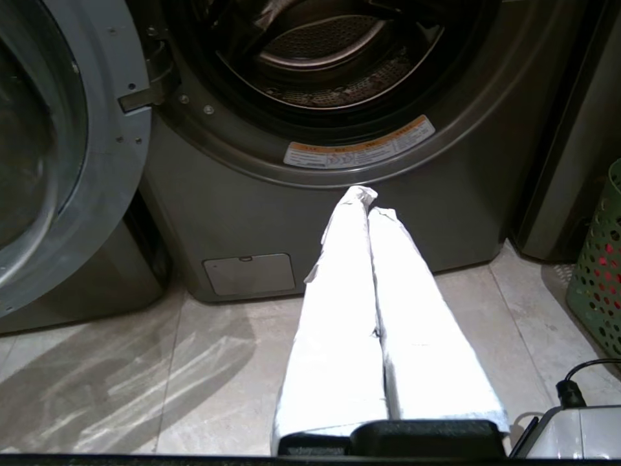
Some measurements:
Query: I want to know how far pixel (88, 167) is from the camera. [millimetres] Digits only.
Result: 491
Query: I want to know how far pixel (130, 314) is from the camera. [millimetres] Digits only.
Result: 865
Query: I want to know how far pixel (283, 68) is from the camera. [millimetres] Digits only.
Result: 1025
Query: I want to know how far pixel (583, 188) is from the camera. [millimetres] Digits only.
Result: 710
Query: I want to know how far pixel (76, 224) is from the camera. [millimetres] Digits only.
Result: 516
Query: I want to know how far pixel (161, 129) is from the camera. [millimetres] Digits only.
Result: 571
